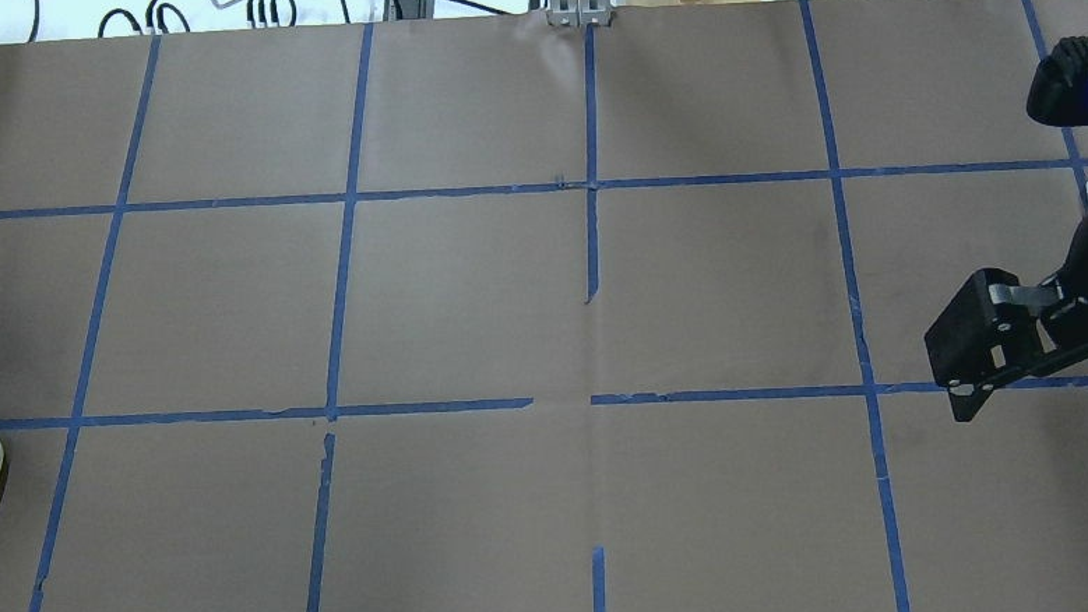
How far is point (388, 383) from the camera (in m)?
0.905
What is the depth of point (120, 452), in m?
0.889
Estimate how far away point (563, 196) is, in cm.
98.3
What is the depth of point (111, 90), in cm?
107.6
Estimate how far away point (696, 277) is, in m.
0.935
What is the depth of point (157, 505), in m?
0.865
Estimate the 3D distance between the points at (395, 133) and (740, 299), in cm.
40.9
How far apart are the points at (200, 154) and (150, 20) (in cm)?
26.1
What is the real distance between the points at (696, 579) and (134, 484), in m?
0.504
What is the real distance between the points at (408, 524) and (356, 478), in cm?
6.8
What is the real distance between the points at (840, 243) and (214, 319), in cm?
60.8
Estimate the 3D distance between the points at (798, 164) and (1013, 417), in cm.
32.6
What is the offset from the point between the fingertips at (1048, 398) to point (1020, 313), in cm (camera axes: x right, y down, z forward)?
-5.3, -3.5, -8.4
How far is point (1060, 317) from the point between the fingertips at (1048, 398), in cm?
10.6
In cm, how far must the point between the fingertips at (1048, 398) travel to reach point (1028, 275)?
11.5
